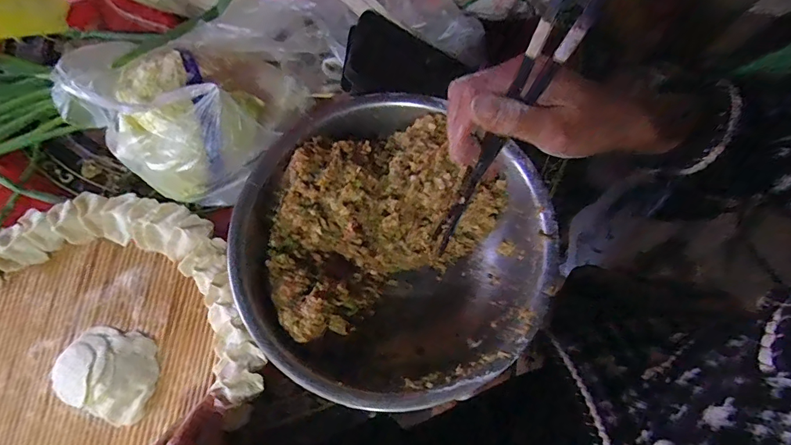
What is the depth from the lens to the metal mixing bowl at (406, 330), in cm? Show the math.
Opposite edges: (227, 257), (559, 257)
Actual span parallel to the image plane ≈ 30.7 cm
Span in the image = 559 - 227 = 332 px
Focal length ≈ 430 px
Depth = focal length * actual span / span in the image = 430 * 30.7 / 332 = 39.8 cm
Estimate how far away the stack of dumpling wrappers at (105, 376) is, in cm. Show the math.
Opposite edges: (61, 352), (152, 395)
Actual span parallel to the image plane ≈ 9.3 cm
Span in the image = sqrt((152 - 61)^2 + (395 - 352)^2) = 101 px
Depth = focal length * actual span / span in the image = 430 * 9.3 / 101 = 39.6 cm
